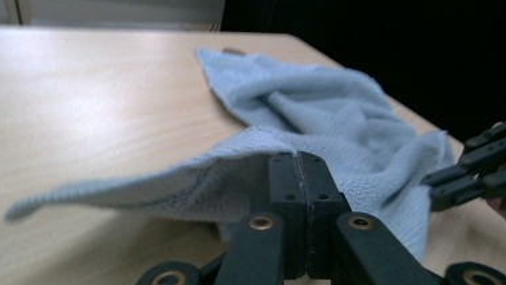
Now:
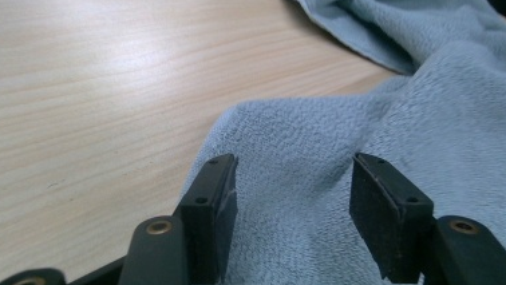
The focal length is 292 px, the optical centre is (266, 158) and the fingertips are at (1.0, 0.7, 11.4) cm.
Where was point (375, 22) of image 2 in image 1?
[284, 115]
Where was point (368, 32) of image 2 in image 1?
[281, 122]
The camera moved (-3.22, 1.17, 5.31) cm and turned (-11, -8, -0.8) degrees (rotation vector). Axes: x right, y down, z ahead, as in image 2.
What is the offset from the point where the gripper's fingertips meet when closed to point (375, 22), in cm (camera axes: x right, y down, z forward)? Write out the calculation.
Same point in image 1: (284, 115)
Lens distortion: small
Without the rotation = (284, 115) rotated by (11, 8, 0.8) degrees = (329, 54)
Shift in x = 329 - 375 = -46 px
Pixels from centre = 329 - 266 = 63 px
Depth = (focal length * move right - pixels from centre * move ahead) / shift = (292 * (-3.22) - 63 * 5.31) / (-46) = (-940.24 - 334.53) / (-46) = -1274.77 / (-46) = 27.7 cm
Right of the camera ~ 10.5 cm
Down from the camera ~ -13.1 cm
Offset = (right, down, depth) - fingertips = (10.5, -13.1, 27.7) - (1.0, 0.7, 11.4) = (9.5, -13.8, 16.3) cm
Would closing now pinch that exact spot? no
